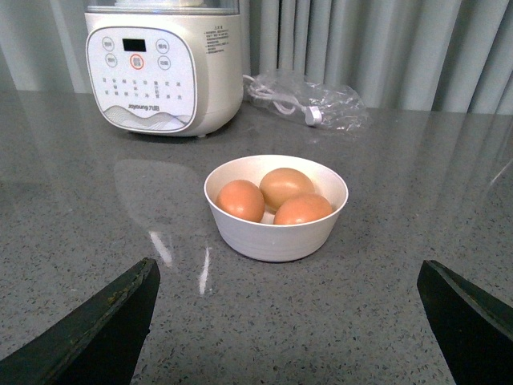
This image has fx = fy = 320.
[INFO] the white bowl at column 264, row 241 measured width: 10.2 centimeters
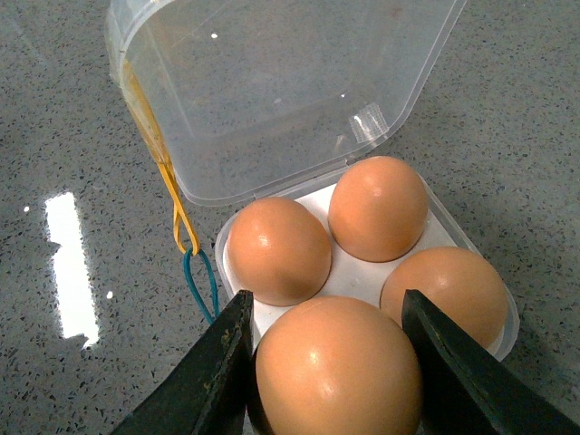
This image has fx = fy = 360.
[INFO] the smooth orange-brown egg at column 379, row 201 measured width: 3.9 centimeters
